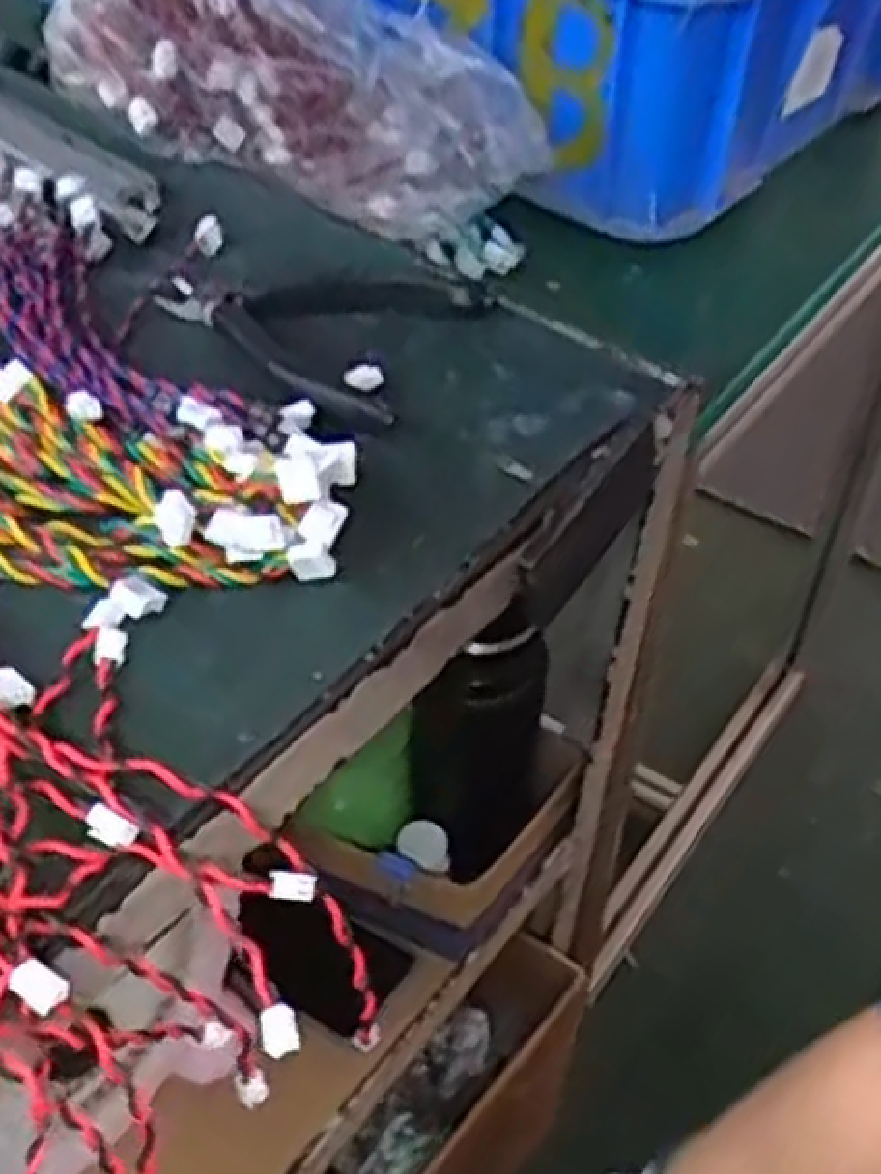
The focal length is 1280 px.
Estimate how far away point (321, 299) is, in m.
0.595
